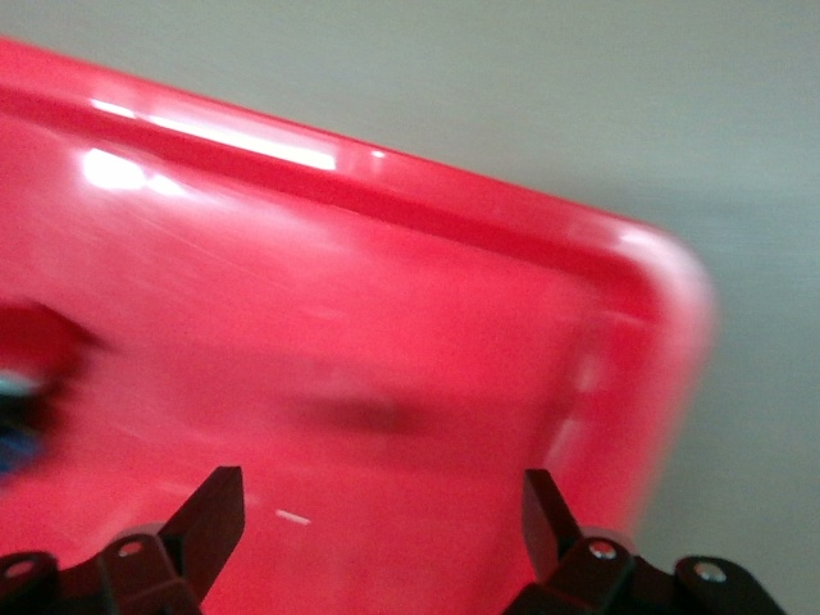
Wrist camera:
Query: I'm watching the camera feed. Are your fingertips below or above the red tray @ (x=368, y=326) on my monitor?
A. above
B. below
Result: B
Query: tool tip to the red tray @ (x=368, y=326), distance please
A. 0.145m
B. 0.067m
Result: B
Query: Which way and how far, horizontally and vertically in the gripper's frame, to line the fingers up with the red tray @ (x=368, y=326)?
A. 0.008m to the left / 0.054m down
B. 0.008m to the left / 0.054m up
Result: B
